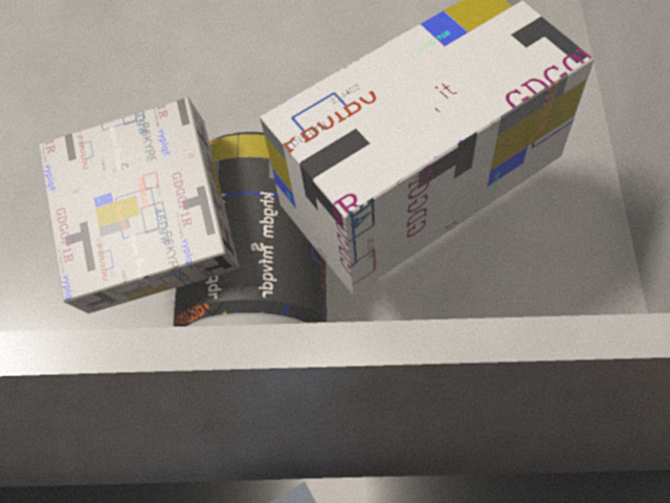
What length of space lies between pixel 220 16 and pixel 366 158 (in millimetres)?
285

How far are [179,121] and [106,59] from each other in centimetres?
19.8

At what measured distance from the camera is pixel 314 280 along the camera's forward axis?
0.385m

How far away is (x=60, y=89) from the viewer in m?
0.515

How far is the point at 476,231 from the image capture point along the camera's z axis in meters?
0.464

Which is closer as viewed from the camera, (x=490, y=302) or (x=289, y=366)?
(x=289, y=366)

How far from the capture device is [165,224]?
1.140 feet

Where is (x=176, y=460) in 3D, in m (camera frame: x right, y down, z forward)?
(-0.073, 0.096, 0.341)

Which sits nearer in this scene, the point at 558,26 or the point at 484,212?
the point at 484,212

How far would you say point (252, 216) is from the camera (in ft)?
1.243

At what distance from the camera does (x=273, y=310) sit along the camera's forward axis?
364 mm

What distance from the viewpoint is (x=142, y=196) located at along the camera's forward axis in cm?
35.3

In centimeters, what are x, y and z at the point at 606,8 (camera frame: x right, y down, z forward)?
(17.9, -16.0, 49.1)

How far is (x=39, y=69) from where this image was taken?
522mm

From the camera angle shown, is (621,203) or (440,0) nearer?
(621,203)

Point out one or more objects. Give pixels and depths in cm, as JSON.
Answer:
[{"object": "box", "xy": [424, 133], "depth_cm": 31.2}]

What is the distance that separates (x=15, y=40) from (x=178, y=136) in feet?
0.826
